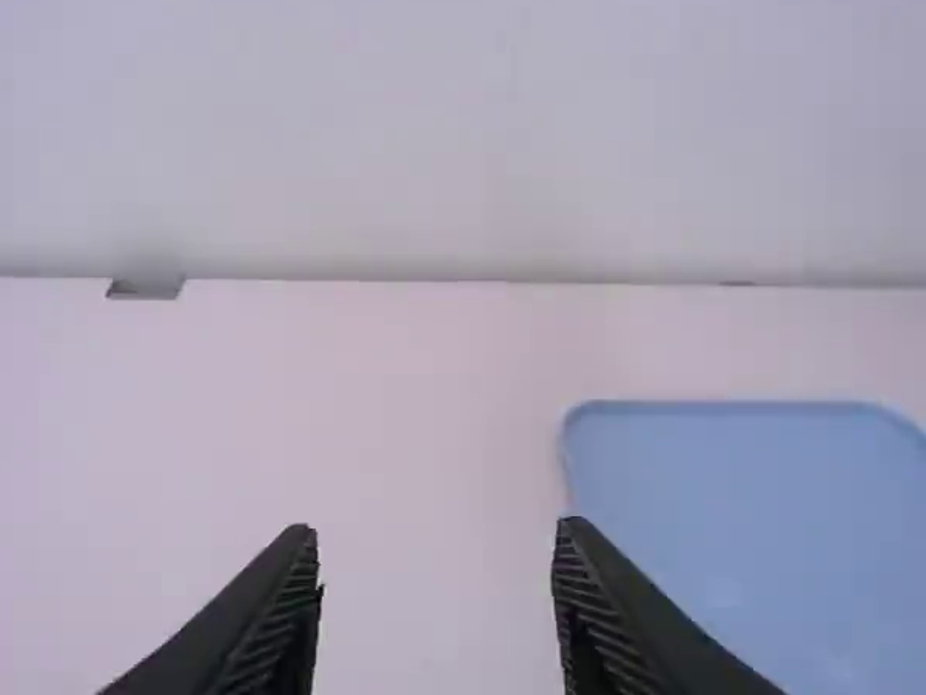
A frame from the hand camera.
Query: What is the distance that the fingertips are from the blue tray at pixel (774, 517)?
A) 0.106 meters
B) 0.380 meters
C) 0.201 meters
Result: B
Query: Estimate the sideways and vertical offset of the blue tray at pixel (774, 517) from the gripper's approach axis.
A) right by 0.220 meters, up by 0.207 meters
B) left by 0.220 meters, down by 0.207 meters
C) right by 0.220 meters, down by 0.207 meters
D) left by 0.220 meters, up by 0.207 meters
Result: C
